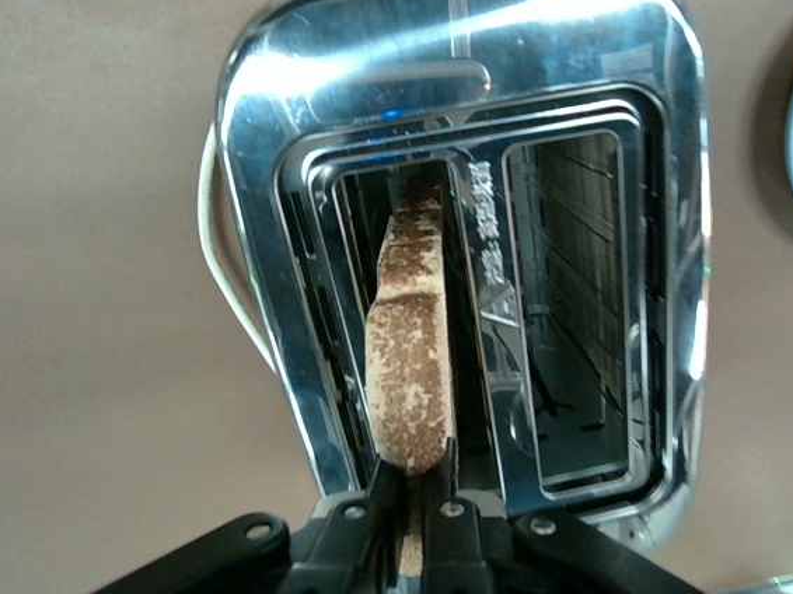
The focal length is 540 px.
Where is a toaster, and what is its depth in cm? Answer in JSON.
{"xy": [524, 76], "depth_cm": 15.5}
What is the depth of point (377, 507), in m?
0.121
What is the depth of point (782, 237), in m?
0.388
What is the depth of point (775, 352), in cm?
42.3
